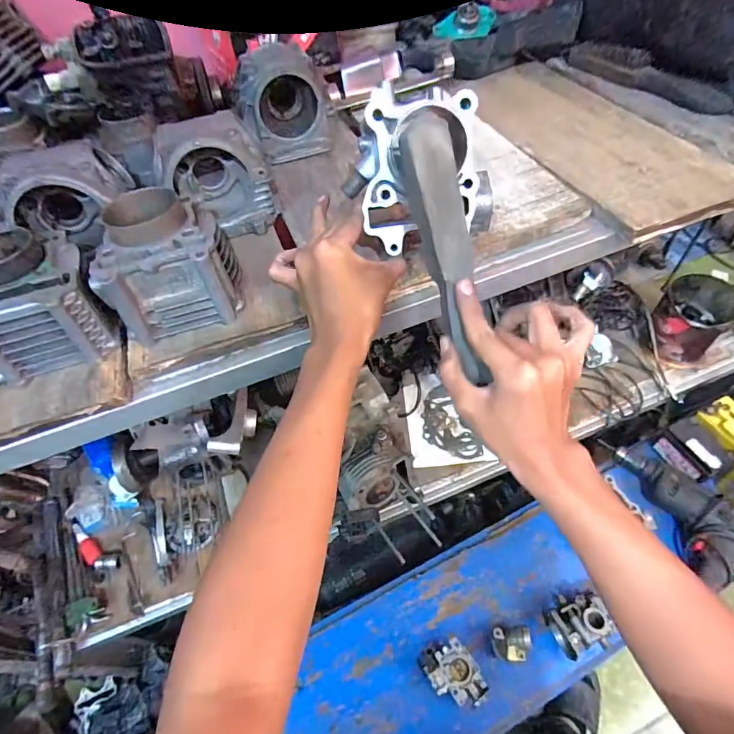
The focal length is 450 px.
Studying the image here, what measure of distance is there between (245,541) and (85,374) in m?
0.222

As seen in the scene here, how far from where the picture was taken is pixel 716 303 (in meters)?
0.969

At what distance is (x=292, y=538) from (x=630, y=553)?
0.752ft

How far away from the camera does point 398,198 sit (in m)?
0.398

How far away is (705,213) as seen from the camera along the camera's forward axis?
1.497 ft

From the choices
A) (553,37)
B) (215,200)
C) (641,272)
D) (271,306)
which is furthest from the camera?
(641,272)

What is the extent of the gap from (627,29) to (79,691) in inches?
65.18

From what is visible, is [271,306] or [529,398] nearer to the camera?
[529,398]

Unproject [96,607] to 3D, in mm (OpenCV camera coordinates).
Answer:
(-477, 425, 793)

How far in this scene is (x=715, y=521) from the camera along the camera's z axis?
0.782 m

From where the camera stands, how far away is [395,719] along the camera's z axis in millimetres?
719

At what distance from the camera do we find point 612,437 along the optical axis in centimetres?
133.9

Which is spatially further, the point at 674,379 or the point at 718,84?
the point at 674,379

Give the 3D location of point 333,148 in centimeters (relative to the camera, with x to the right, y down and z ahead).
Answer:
(-4.5, -29.7, 61.2)

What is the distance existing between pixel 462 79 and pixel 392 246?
46.4 cm

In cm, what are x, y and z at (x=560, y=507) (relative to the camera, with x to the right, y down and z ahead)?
(14.1, 10.2, 32.8)

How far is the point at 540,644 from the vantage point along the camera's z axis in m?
0.751

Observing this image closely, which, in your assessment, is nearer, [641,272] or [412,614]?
[412,614]

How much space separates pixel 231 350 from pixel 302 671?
2.050 ft

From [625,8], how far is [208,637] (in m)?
0.864

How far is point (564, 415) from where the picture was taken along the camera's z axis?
1.111 feet

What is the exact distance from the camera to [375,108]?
0.372 metres

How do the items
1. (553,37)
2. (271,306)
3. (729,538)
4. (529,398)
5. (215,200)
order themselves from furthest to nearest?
(729,538)
(553,37)
(215,200)
(271,306)
(529,398)
